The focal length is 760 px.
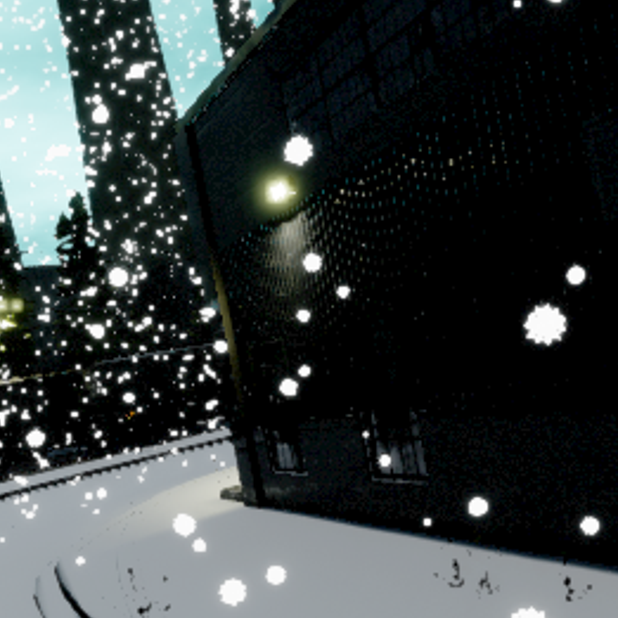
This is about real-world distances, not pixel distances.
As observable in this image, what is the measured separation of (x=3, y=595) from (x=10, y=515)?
12.2m

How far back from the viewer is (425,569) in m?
8.73

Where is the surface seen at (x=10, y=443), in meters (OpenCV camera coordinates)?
(-16.68, 7.63, 40.91)

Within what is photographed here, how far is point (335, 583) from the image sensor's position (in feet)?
28.7

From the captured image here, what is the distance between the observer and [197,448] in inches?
1378

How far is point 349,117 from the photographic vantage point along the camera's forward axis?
11214mm

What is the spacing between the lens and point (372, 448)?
458 inches

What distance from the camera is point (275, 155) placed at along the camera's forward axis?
12862 millimetres

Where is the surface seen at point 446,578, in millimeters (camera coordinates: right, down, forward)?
(1538, 3052, 8216)

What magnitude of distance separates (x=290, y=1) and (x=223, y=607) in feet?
27.9

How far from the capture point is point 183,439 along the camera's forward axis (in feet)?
133

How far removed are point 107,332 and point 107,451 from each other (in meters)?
14.5

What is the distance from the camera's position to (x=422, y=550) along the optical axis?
960 centimetres

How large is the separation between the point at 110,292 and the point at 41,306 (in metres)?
5.67

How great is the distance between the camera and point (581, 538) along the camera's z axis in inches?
317

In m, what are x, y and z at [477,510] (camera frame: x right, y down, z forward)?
(1.54, 1.87, 6.82)
